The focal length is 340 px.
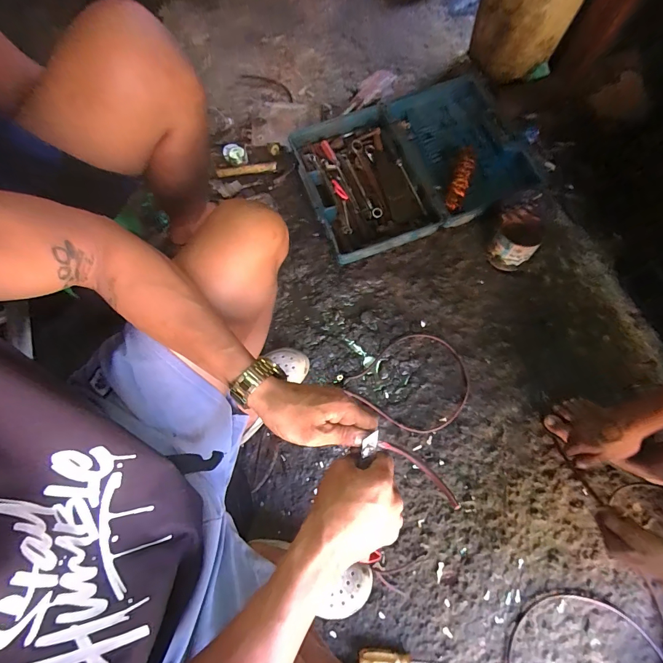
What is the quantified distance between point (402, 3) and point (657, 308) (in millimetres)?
1229

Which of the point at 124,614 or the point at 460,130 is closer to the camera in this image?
the point at 124,614

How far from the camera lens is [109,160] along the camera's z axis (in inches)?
21.83

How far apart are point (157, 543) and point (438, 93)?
1192 mm

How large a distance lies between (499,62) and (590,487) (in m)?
1.15

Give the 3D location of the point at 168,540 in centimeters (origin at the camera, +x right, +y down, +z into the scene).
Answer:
(-16.2, 20.8, 34.1)

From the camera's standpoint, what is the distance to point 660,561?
1.613 ft

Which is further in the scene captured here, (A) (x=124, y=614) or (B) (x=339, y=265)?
(B) (x=339, y=265)

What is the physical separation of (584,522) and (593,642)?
206mm

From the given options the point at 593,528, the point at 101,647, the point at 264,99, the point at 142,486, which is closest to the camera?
the point at 101,647

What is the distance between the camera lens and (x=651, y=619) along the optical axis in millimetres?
654

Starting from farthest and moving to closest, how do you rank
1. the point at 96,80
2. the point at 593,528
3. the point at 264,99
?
the point at 264,99, the point at 593,528, the point at 96,80

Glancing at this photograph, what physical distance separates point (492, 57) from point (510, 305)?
2.525 ft

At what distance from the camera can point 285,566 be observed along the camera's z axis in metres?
0.32

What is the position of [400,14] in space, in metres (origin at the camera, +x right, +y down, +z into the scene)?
(0.231, -1.068, 1.154)

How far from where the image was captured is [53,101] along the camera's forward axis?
45.6 centimetres

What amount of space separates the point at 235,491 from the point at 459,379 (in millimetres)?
566

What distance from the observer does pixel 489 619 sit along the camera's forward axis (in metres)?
0.67

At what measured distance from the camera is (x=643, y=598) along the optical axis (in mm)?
664

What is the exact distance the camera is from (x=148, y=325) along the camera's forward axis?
1.207 feet

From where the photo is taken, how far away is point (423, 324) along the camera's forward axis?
33.85 inches

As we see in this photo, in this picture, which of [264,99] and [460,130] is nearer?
[460,130]

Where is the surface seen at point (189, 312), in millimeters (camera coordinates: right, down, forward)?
(-148, -20, 357)
